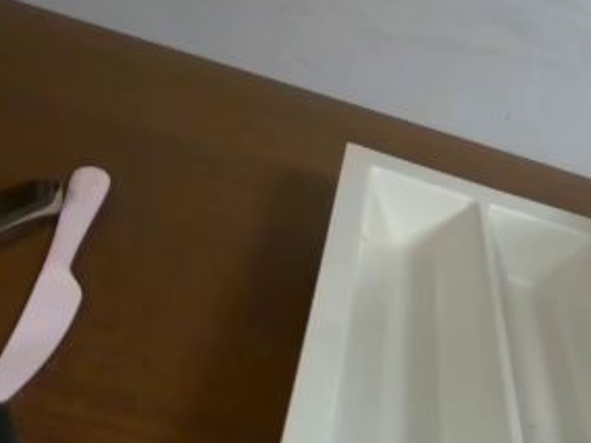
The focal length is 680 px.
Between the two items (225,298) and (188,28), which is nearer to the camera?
(225,298)

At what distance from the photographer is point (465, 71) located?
23.54 inches

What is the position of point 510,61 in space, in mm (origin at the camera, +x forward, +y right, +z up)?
(587, 193, 143)

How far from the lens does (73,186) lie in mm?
400

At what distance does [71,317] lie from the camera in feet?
1.073

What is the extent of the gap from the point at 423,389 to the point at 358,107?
33.8 cm

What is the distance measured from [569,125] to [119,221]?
42.4cm

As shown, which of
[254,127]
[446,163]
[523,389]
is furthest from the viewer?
[446,163]

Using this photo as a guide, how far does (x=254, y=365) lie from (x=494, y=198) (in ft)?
0.648

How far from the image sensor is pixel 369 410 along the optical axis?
32.3 centimetres

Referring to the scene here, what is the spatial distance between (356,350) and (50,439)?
0.498 ft

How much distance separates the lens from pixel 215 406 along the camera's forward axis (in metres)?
0.307

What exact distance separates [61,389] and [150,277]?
8.4 cm

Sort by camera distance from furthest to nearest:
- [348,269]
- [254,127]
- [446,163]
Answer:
[446,163]
[254,127]
[348,269]

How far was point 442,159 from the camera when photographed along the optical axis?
22.65 inches

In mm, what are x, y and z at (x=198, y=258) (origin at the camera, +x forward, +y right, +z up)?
(386, -54, -21)

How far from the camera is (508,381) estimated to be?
0.294 metres

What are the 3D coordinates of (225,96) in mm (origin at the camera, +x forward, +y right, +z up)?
(565, -57, 104)

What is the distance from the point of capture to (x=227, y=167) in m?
0.475

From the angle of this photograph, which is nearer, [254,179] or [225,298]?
[225,298]

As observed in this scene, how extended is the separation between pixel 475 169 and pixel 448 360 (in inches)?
10.49

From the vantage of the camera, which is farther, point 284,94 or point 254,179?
point 284,94

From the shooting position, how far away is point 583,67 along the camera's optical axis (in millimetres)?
579
